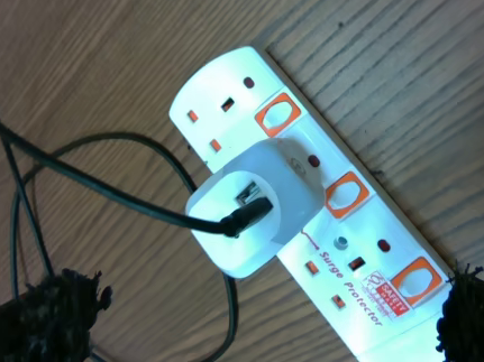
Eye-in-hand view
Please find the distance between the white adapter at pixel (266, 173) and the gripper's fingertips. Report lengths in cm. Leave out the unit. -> 7.3
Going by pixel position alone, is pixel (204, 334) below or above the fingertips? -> below
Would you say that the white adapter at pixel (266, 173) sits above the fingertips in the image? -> yes
